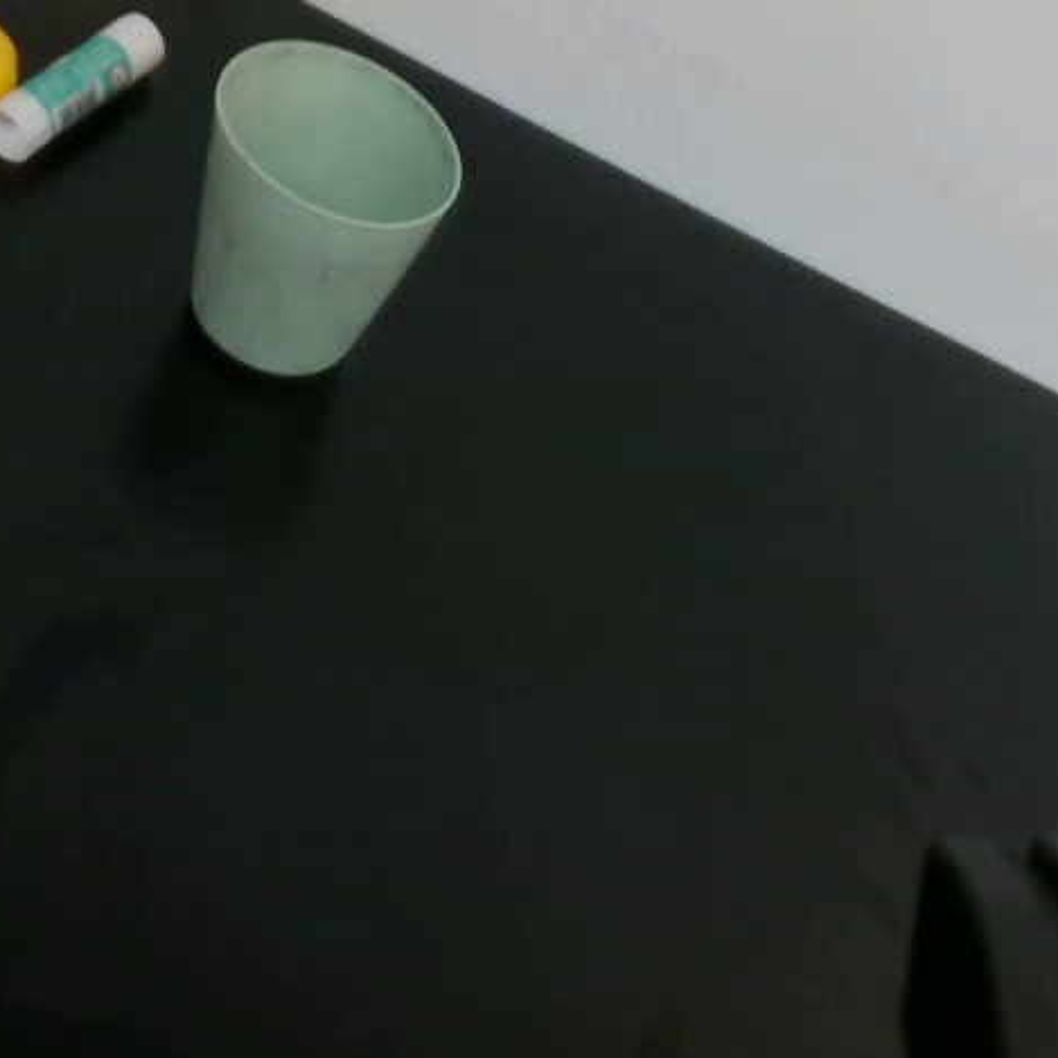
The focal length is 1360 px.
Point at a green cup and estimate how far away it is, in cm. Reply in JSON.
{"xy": [316, 215], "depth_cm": 45.7}
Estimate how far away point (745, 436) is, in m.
0.636
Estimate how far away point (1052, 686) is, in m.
0.626
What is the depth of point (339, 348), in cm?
53.8
